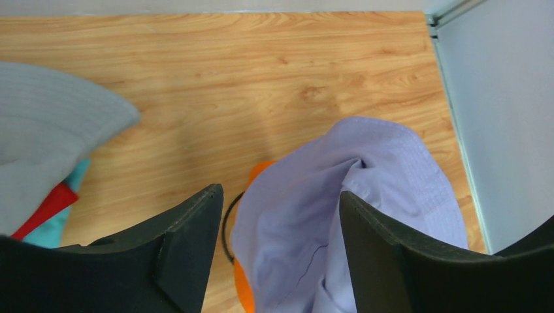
If the lavender hat @ (379, 182) were shoved sideways into the grey hat @ (52, 124), which side of the lavender hat @ (379, 182) would take the hit, left or right, as the camera sees it?

Left

Going straight to the lavender hat @ (379, 182) from the grey hat @ (52, 124), does the wrist move toward the image's right or left side?

Right

